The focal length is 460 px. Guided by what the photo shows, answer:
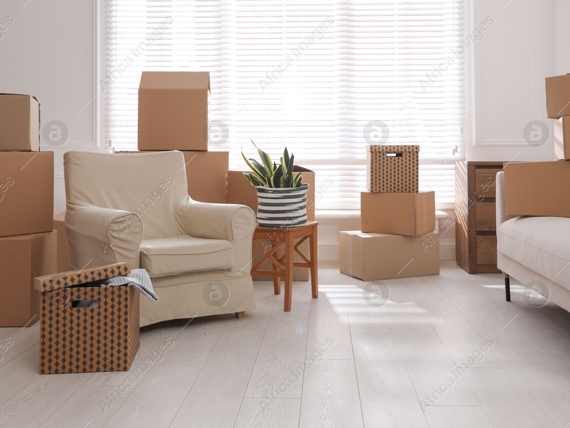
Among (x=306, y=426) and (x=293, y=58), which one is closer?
(x=306, y=426)

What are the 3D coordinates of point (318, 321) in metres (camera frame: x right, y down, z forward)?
(0.17, 0.52, 2.23)

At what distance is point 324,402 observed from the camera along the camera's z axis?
4.60 ft

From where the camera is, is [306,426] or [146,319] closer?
[306,426]

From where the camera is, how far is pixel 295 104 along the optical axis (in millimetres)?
3733

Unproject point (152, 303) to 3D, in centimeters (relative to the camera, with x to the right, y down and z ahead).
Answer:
(-59, 40, 205)

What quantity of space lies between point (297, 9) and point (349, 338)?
279 cm

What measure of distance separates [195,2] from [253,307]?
2690 millimetres

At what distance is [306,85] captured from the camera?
3.72m

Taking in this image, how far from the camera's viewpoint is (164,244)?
85.5 inches

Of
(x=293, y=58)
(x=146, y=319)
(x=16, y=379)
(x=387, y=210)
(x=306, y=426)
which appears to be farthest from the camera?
(x=293, y=58)

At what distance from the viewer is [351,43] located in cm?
369

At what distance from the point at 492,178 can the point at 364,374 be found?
7.04 feet

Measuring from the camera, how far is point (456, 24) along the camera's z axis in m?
3.65

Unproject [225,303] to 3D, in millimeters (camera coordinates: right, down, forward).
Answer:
(-286, 429, 2205)

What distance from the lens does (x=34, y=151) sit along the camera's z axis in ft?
7.75

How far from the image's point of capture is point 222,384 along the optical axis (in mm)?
1535

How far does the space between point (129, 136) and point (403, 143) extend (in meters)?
2.26

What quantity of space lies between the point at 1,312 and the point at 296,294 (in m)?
1.52

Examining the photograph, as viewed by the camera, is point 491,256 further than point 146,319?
Yes

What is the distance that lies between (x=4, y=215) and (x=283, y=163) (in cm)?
141

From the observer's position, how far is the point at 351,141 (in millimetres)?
3733

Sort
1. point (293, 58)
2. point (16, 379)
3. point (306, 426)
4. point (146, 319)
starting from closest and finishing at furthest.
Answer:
point (306, 426), point (16, 379), point (146, 319), point (293, 58)
